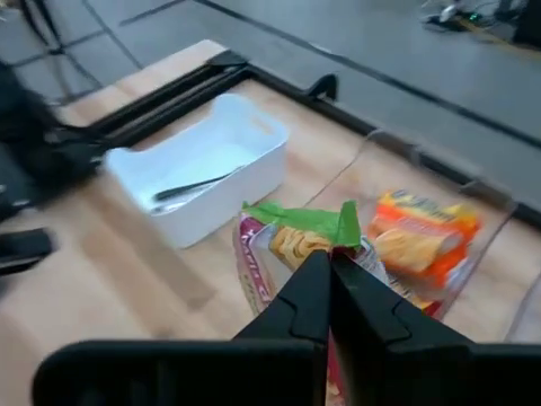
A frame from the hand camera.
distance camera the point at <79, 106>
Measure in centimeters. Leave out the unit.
66.9

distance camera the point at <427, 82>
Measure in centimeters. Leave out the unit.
216.4

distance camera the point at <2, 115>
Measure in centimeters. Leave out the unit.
43.5

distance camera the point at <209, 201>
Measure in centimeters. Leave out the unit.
42.8

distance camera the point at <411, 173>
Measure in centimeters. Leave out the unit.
51.6

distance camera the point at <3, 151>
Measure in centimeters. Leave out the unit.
49.9

